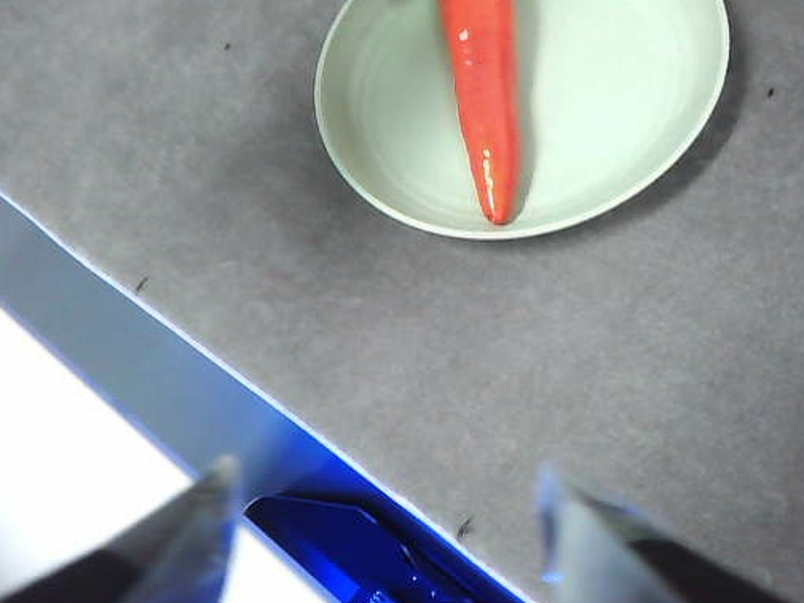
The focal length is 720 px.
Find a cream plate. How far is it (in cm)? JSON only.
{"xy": [622, 42], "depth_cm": 36.0}
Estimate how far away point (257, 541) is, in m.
0.324
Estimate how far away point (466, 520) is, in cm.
30.8
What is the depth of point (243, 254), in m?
0.381
